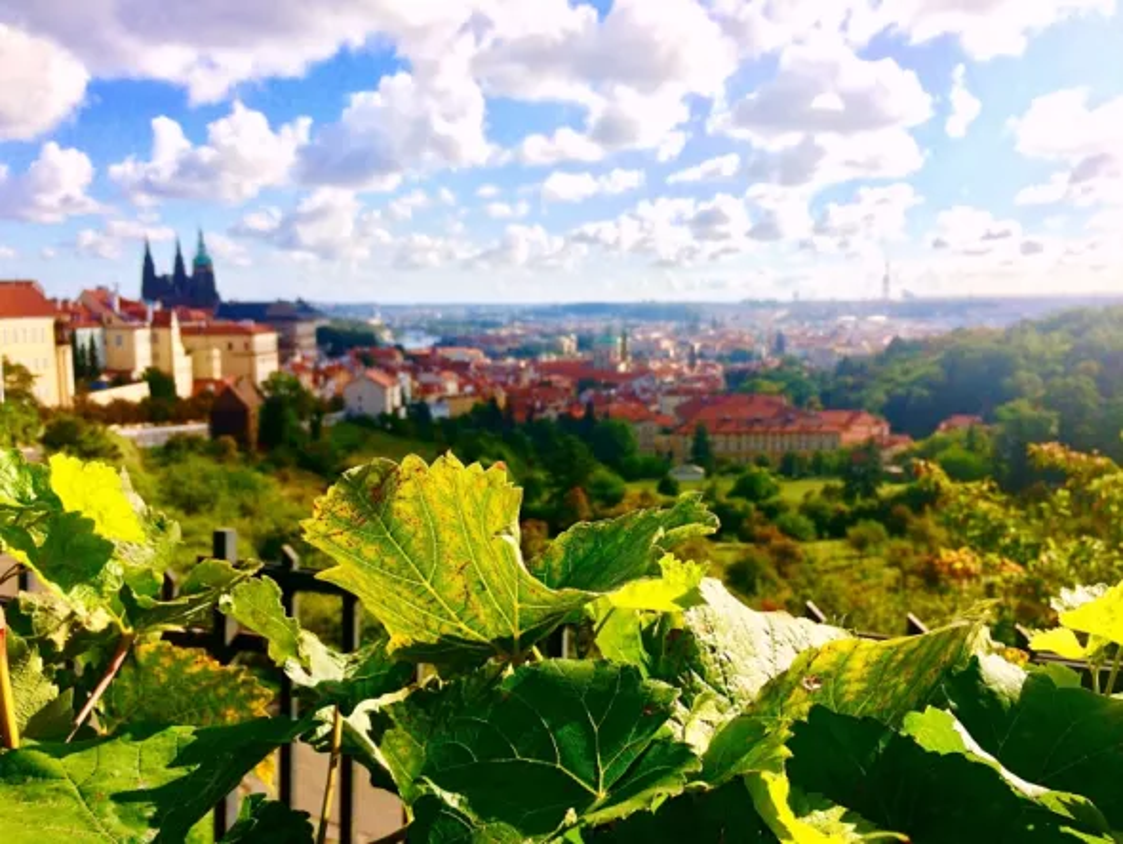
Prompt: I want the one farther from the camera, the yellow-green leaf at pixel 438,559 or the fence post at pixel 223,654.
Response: fence post

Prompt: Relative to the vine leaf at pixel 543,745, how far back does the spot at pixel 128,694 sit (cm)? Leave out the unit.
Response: 24.6

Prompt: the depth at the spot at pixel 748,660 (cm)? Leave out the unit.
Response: 80.4

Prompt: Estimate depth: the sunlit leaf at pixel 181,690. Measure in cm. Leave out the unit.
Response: 94.4

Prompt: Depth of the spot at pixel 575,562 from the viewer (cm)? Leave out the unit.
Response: 78.0

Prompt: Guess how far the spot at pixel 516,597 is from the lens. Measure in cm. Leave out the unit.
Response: 74.8

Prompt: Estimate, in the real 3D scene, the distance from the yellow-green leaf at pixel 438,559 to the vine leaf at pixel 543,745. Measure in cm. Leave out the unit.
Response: 10.6

